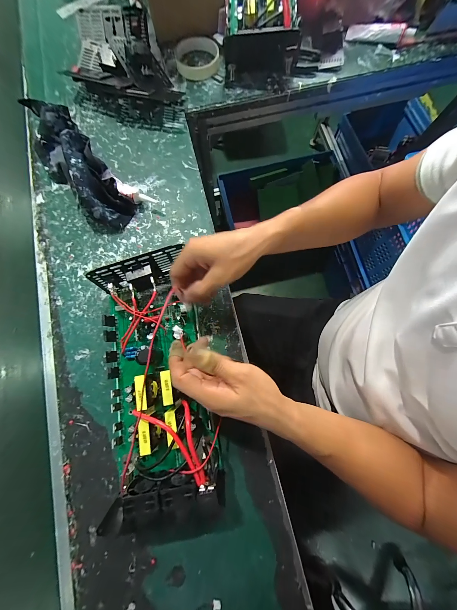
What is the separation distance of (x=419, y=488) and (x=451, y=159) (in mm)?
359

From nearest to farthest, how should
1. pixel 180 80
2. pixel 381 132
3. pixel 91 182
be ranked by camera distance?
pixel 91 182 → pixel 180 80 → pixel 381 132

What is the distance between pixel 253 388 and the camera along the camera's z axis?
219mm

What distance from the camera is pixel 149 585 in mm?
260

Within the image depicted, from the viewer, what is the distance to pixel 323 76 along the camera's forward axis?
0.422 metres

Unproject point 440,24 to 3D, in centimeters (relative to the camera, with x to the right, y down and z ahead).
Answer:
(40.3, -53.4, 41.4)

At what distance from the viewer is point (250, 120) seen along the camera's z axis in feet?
1.506

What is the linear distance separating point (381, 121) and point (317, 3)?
40.04 inches

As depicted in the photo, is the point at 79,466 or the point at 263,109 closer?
the point at 79,466

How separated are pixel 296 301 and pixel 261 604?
488 millimetres

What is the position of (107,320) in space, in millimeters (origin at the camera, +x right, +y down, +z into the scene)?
(-172, 23, 310)

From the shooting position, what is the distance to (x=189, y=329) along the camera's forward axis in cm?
32.5

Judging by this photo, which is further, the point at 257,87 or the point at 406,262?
the point at 257,87

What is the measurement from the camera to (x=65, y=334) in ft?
1.061

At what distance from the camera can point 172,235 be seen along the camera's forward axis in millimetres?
359

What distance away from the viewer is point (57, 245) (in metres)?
0.351

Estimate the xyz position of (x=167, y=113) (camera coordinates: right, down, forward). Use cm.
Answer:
(-11.5, -36.0, 40.9)

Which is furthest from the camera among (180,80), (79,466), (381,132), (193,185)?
(381,132)

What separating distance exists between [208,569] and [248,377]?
25.8cm

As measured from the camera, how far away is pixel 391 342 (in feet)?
0.931

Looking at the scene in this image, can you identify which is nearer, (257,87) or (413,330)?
(413,330)

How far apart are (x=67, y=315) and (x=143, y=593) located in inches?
14.30

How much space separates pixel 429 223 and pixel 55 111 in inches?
22.10
